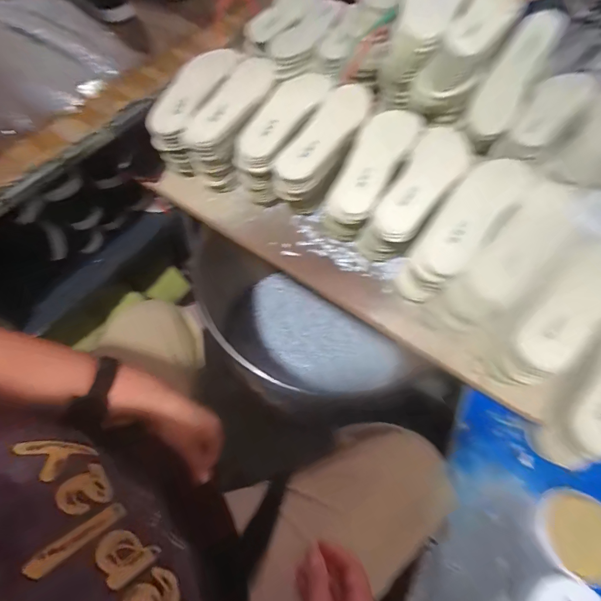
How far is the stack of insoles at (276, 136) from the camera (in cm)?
59.5
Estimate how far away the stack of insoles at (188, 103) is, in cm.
62.9
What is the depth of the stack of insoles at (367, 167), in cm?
56.7
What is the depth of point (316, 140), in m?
0.537
